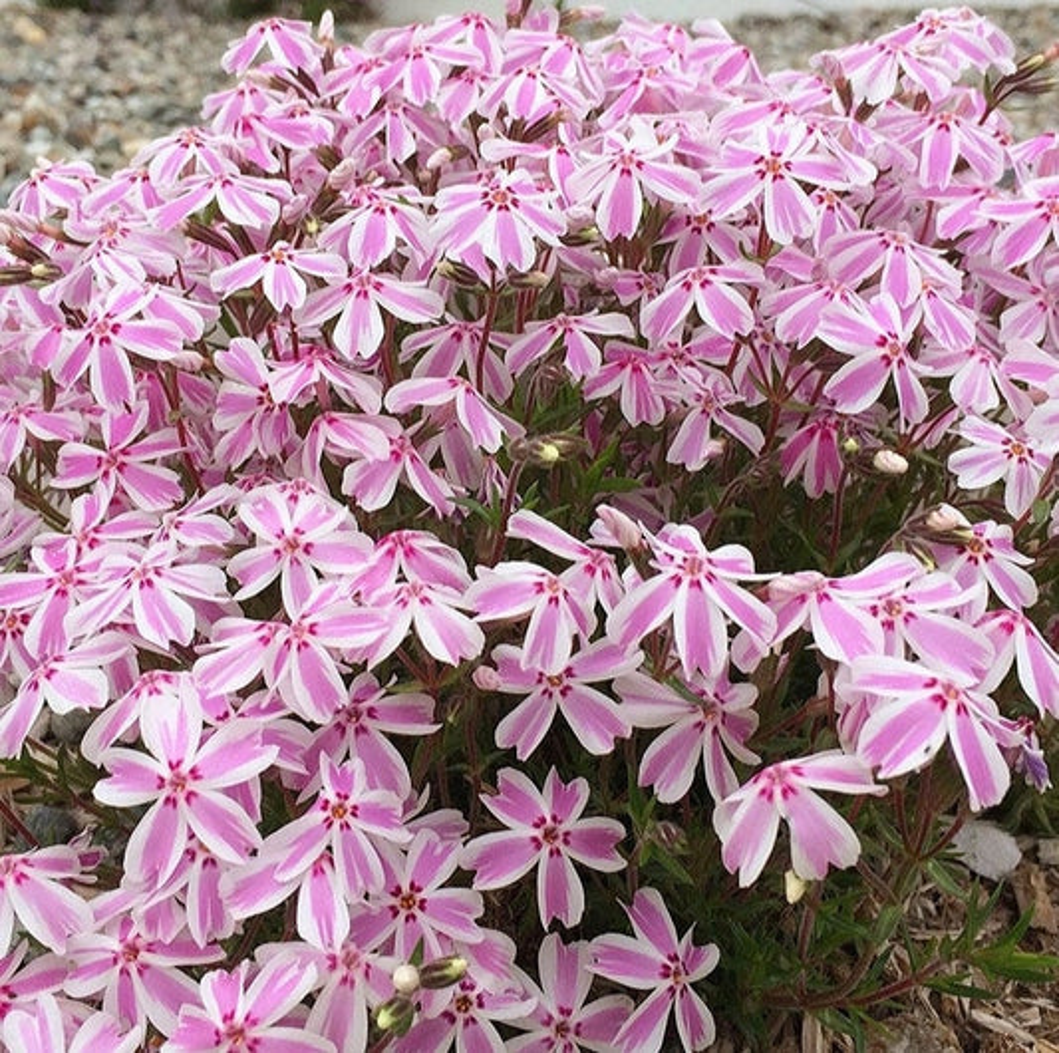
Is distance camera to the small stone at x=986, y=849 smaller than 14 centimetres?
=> No.
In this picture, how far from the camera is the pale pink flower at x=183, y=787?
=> ~26.4 centimetres.
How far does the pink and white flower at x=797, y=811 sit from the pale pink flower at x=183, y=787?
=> ~7.2 centimetres.
